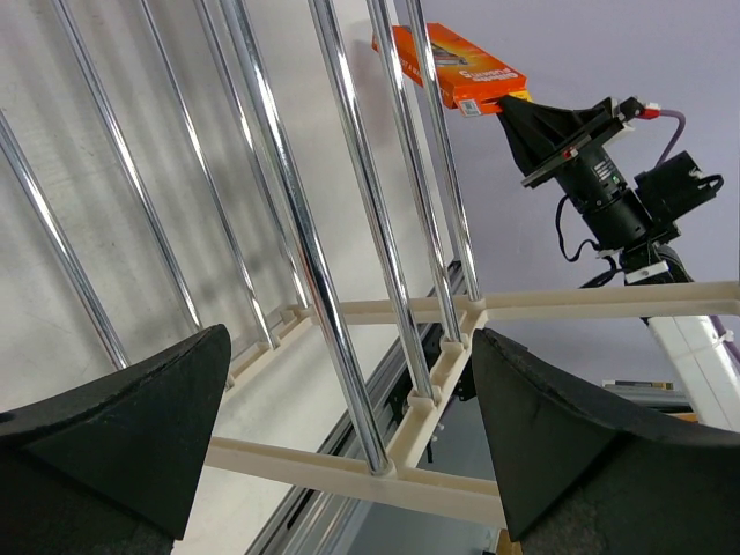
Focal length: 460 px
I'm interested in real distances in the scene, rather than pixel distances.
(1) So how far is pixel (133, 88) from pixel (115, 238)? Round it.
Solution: 11 cm
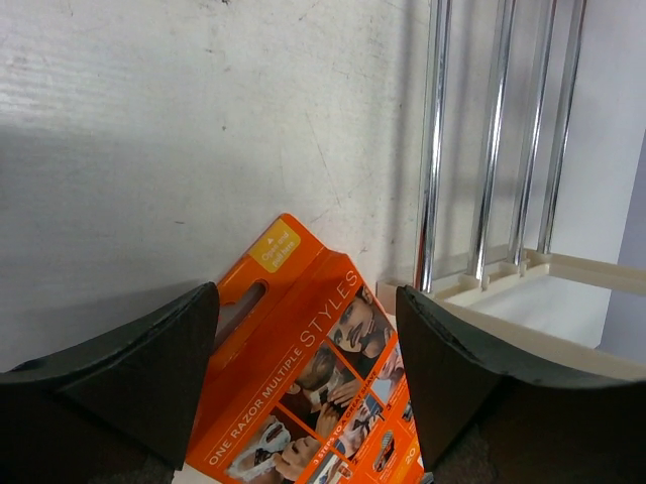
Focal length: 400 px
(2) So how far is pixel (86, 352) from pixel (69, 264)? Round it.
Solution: 5 cm
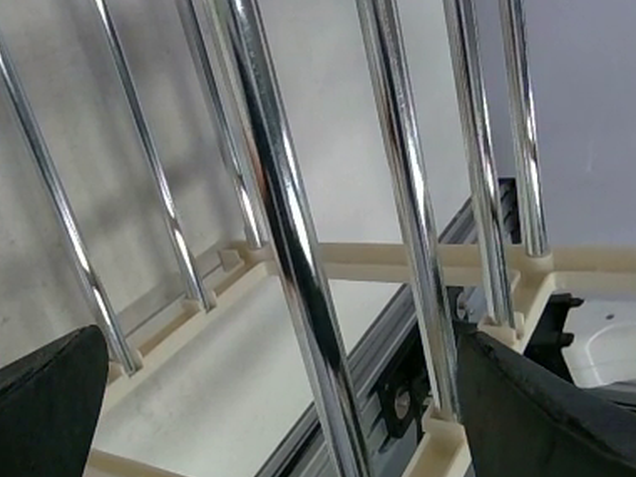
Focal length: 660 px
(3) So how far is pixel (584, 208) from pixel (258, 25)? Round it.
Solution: 82 cm
